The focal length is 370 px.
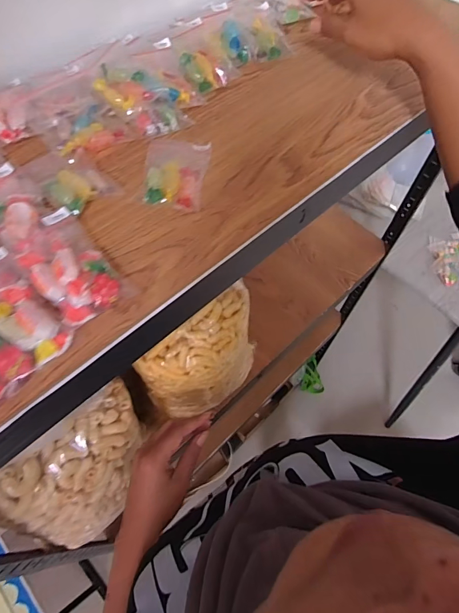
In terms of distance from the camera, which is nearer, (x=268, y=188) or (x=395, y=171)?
(x=268, y=188)

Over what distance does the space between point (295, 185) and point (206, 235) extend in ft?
0.323

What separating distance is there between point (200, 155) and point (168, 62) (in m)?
0.150

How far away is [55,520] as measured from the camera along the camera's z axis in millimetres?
429

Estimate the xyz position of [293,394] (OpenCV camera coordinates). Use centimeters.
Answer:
(26.6, 36.7, 155.5)

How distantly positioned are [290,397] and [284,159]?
1331 millimetres

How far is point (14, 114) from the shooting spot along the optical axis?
356 mm

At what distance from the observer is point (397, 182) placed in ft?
3.567

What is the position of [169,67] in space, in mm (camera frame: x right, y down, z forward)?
(-66, -264, 410)

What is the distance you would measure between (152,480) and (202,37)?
0.486 metres

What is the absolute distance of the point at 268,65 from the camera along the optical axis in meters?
0.422

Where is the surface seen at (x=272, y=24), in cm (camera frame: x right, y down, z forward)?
(5.1, -33.5, 44.1)

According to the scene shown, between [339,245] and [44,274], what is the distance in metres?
0.743

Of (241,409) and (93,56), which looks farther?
(241,409)

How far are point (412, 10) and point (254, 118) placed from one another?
0.158 m

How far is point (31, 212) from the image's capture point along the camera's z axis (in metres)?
0.284

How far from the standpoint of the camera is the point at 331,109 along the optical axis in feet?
1.293

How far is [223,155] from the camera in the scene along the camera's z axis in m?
0.350

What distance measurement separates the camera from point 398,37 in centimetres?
33.0

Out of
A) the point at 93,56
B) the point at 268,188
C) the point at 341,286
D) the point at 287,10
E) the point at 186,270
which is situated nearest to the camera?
the point at 186,270

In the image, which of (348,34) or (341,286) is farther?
(341,286)

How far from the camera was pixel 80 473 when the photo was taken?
415 millimetres

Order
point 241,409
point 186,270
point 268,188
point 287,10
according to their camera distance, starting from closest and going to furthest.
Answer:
point 186,270
point 268,188
point 287,10
point 241,409
